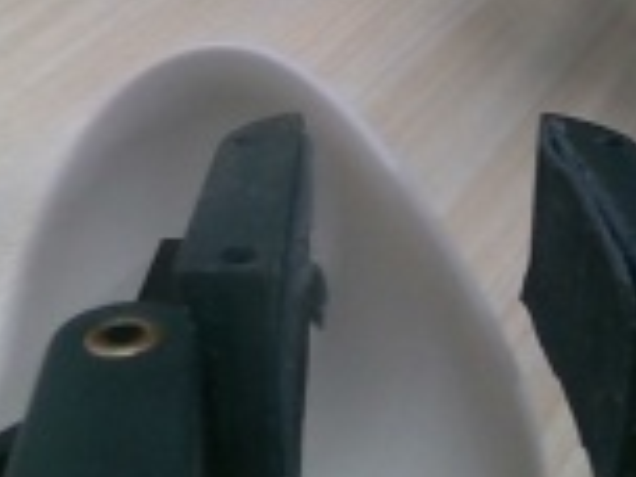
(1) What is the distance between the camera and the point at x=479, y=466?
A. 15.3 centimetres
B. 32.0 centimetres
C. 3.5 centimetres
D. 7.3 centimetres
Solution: A
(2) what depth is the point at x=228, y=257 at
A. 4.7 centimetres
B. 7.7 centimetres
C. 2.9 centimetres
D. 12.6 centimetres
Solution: B
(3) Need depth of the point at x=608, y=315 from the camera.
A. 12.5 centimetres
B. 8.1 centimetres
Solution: B
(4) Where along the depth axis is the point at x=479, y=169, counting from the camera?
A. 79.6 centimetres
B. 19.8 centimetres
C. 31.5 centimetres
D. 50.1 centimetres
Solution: B
